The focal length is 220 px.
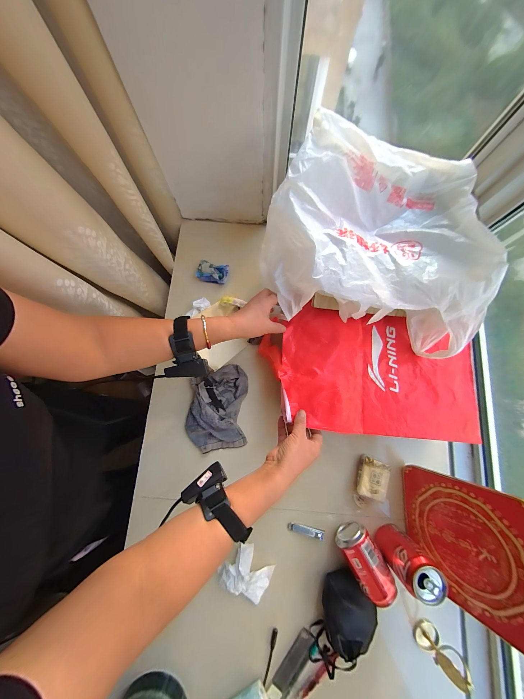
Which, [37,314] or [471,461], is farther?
[471,461]

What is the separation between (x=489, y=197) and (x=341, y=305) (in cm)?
40.2

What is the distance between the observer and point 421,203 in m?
0.446

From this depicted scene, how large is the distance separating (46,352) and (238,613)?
591mm

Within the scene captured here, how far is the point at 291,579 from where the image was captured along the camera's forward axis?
44.6cm

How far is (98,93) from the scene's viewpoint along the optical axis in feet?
1.131

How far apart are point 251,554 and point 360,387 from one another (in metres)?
0.398

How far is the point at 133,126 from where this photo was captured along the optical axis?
0.387 meters

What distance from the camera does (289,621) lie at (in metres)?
0.430

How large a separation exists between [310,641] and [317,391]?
0.474 m

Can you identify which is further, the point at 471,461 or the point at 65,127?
the point at 471,461

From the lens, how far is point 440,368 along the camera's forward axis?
454 mm

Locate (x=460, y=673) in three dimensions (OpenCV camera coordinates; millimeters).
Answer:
(325, 531, 366)

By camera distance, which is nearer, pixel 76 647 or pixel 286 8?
pixel 76 647

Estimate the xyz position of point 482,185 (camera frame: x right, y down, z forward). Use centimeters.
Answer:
(45.6, -33.8, 46.0)

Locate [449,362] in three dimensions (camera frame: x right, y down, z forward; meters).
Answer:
(0.384, 0.026, 0.458)

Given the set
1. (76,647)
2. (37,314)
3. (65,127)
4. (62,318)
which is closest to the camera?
(76,647)

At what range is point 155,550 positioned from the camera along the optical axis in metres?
0.262

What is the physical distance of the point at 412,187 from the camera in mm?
434

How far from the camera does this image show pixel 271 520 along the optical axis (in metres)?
0.470

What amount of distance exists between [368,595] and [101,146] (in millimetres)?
837

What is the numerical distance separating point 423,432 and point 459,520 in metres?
0.150

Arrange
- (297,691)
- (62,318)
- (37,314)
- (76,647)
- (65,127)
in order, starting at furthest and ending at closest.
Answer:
(297,691), (65,127), (62,318), (37,314), (76,647)
